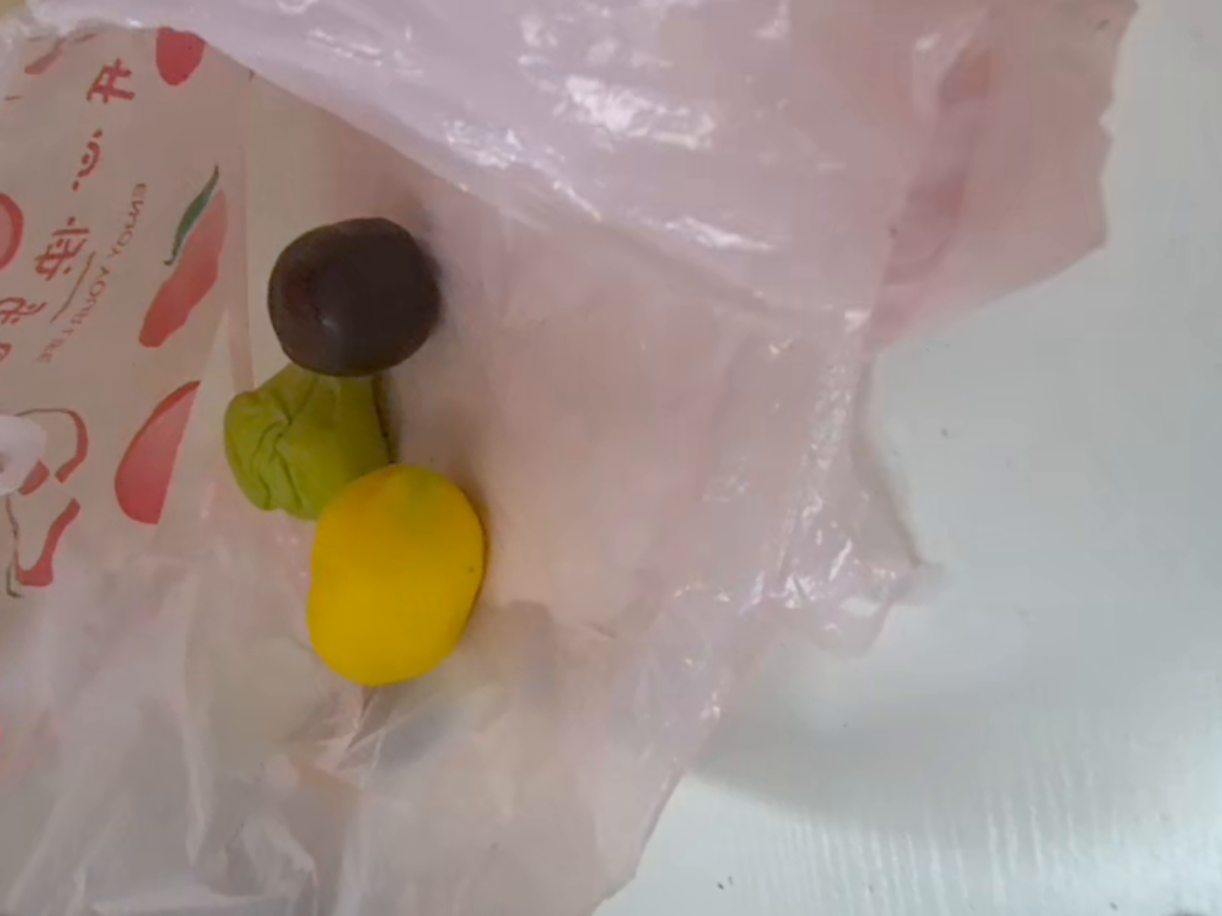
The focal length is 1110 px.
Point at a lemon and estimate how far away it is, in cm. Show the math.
Position in the image: (394, 546)
Opposite edges: (312, 567), (479, 585)
Apparent span = √((479 - 312)² + (585 - 567)²) = 168 px
Actual span ≈ 6.1 cm
Distance from the camera = focal length × actual span / apparent span = 1110 × 6.1 / 168 = 40.3 cm
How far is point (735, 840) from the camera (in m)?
0.32
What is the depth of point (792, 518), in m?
0.28
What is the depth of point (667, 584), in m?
0.33
